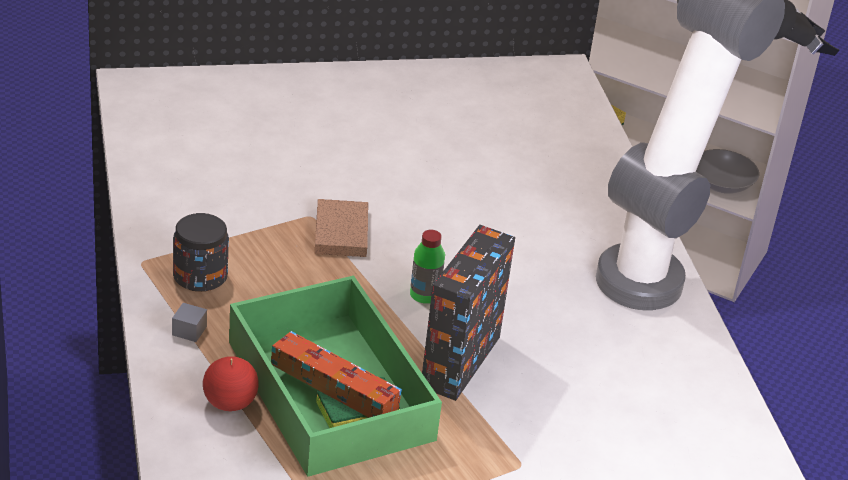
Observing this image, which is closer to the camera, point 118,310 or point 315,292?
point 315,292

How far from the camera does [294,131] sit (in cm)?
305.9

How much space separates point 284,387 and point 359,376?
0.115m

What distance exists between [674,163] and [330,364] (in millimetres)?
608

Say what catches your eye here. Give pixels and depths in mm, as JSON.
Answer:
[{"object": "bottle", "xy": [427, 266], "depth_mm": 2669}, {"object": "box", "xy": [341, 228], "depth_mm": 2812}]

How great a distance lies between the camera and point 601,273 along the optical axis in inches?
108.83

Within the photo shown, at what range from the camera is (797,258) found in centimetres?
415.7

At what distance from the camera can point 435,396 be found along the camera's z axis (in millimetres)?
2433

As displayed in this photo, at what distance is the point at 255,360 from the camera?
8.189 feet

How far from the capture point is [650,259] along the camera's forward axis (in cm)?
272.0

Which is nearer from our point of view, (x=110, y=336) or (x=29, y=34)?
(x=110, y=336)

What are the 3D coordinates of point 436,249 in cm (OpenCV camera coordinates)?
(1.9, 1.5, 266.3)

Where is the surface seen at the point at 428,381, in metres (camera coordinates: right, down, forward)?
(0.007, 0.207, 2.542)

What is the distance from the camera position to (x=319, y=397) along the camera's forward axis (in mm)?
2485

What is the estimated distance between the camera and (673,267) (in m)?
2.788

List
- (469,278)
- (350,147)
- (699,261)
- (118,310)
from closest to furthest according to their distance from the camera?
(469,278) < (350,147) < (118,310) < (699,261)

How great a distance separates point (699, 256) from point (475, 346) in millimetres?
1685

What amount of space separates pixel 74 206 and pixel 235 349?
1.598 m
